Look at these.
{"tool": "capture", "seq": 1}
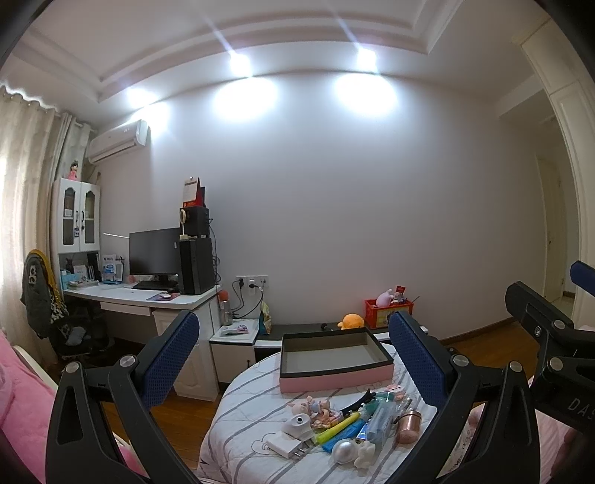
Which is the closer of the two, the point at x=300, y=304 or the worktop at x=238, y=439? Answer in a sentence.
The worktop at x=238, y=439 is closer to the camera.
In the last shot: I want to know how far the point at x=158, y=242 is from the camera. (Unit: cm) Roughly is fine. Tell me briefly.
Approximately 156 centimetres.
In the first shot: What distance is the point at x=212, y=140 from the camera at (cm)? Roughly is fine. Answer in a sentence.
The camera is 170 centimetres from the point at x=212, y=140.
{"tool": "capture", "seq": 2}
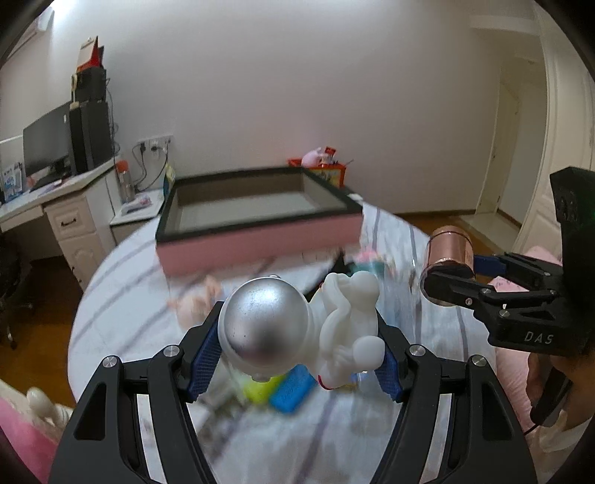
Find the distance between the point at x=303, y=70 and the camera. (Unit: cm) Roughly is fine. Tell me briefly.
Roughly 114 centimetres.
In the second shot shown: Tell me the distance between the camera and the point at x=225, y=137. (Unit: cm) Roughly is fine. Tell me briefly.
Approximately 125 centimetres.
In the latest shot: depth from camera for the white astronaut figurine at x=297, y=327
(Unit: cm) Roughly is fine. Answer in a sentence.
It's roughly 8 centimetres from the lens.
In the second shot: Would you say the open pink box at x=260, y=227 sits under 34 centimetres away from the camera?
Yes
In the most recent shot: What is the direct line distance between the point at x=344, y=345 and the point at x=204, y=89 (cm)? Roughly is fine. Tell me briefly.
About 145 centimetres apart.
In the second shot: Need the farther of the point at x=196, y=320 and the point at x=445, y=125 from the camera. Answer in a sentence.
The point at x=445, y=125 is further away.
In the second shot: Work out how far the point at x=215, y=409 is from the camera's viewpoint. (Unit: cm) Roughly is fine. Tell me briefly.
Depth: 13 centimetres.
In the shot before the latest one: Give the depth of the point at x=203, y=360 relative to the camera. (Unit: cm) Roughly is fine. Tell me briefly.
Maybe 121 centimetres.
